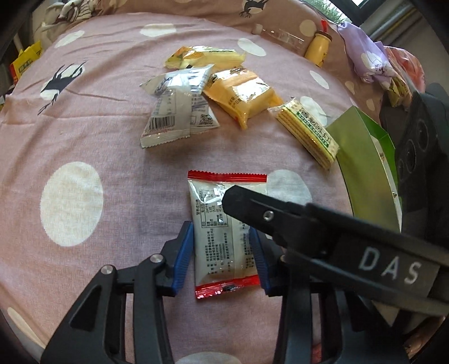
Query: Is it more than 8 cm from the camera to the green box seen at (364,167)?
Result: Yes
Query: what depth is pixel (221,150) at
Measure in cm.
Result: 16.2
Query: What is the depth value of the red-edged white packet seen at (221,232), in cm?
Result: 12.2
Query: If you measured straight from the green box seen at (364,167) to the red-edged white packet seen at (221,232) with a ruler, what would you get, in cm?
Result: 21.6
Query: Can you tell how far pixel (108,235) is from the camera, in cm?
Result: 10.2
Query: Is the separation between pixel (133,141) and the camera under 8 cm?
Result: No
